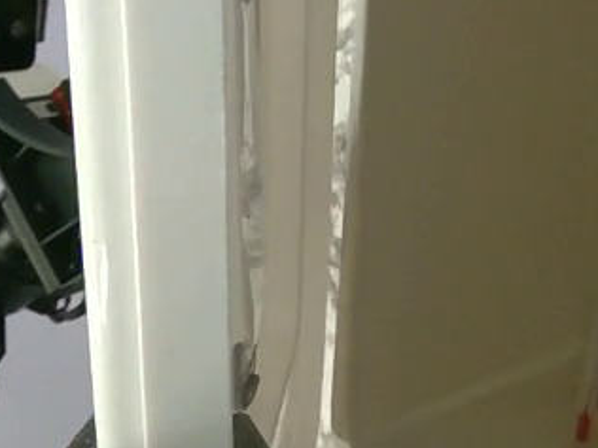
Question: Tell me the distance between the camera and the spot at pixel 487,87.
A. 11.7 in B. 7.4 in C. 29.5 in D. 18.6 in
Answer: A

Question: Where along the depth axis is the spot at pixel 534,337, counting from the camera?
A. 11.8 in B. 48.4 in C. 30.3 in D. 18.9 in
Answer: A

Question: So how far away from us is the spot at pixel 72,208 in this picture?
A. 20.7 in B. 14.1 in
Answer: B

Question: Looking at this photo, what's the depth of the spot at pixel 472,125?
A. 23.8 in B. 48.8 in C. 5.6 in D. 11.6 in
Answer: D

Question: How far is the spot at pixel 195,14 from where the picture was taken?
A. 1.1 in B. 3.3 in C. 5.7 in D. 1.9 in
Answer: B

